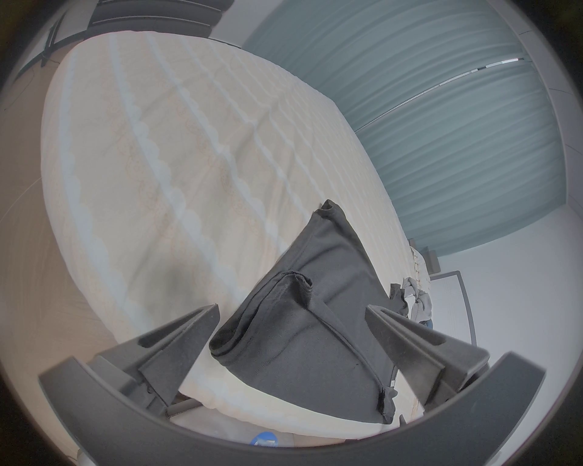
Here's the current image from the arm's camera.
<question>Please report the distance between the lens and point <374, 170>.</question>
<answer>About 40.6 inches</answer>
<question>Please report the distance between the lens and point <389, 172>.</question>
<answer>About 52.1 inches</answer>
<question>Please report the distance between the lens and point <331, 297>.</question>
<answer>About 8.4 inches</answer>
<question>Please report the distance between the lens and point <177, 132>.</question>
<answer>About 5.0 inches</answer>
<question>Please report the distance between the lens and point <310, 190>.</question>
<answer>About 10.7 inches</answer>
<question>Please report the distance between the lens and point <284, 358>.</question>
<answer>About 5.4 inches</answer>
